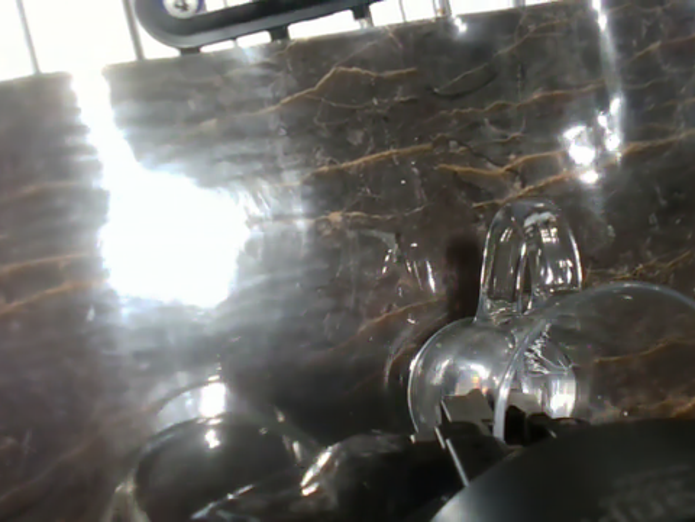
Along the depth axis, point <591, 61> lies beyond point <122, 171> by 2.2 inches.
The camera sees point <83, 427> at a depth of 11.8 inches.
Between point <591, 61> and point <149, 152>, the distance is 9.6 inches.
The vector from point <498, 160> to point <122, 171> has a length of 7.5 inches.
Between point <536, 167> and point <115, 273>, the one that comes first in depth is point <115, 273>.
